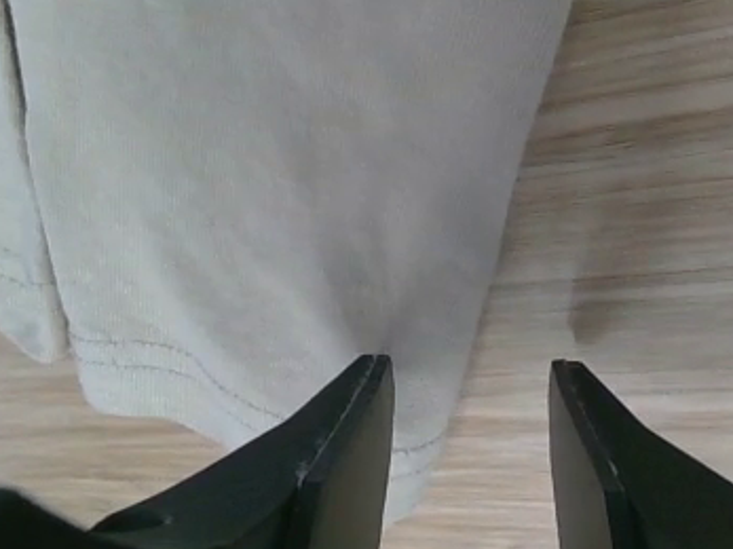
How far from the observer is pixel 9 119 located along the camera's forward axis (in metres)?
0.170

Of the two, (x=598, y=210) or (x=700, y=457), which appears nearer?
(x=598, y=210)

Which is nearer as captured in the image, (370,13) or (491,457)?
(370,13)

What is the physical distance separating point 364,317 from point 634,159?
0.214 ft

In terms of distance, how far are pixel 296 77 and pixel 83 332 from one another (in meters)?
0.093

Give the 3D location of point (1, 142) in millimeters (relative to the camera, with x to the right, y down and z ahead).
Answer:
(-71, -26, 174)

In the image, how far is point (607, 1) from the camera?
0.111 meters

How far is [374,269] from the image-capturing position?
0.157 metres

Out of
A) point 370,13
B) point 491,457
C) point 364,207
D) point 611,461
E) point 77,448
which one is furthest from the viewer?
point 77,448

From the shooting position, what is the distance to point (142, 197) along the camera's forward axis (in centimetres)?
16.8

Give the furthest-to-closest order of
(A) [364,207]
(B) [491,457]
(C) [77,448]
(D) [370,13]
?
(C) [77,448] → (B) [491,457] → (A) [364,207] → (D) [370,13]

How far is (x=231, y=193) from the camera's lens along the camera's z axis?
6.27 inches

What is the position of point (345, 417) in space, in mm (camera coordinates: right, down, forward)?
(-3, 19, 113)

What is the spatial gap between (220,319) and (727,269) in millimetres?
104

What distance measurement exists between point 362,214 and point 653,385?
2.46 inches

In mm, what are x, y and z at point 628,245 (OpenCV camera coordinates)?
(43, -5, 133)

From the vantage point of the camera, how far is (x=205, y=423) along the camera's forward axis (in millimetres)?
205

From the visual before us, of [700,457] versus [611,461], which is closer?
[611,461]

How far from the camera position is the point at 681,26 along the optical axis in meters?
0.109

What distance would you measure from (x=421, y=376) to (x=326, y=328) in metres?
0.022

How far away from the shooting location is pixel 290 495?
0.282ft

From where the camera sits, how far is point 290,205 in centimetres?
15.6

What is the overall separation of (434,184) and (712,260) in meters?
0.048
